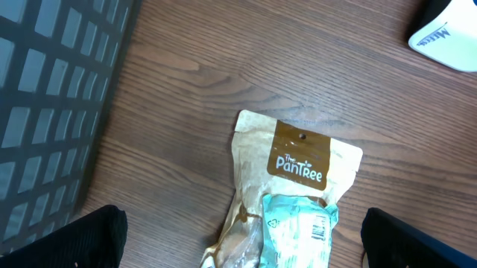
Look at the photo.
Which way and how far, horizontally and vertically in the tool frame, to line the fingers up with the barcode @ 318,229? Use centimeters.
7.8 cm to the right; 11.5 cm down.
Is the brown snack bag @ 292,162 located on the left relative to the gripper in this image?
No.
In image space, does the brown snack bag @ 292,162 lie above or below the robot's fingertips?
Above.
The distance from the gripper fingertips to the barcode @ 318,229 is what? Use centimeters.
17.2 cm.
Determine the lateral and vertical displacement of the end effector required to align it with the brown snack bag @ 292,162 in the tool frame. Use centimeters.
5.7 cm to the right; 6.8 cm down.
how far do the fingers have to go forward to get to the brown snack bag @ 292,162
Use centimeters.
14.8 cm.
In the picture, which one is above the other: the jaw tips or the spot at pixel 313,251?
The jaw tips.
